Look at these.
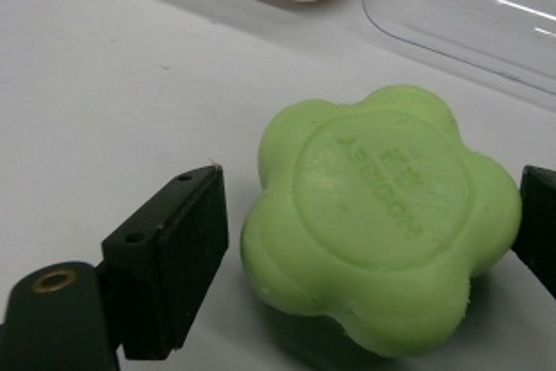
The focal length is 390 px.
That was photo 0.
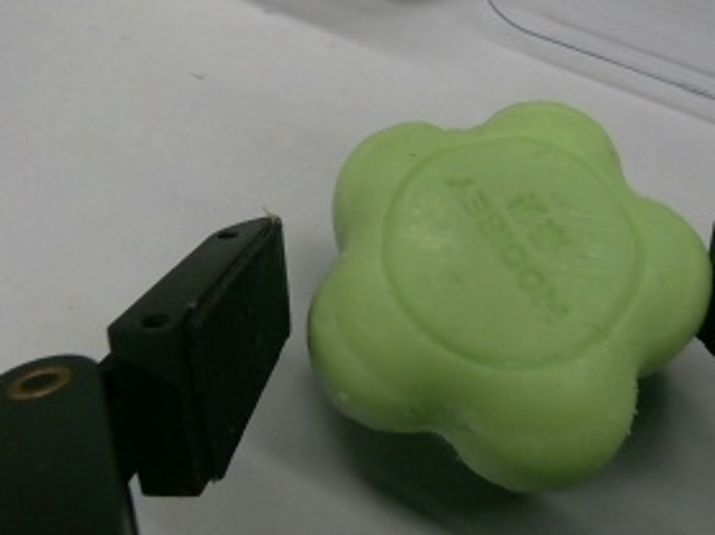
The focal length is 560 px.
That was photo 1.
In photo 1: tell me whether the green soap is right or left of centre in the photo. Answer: Right
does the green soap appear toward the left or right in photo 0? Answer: Right
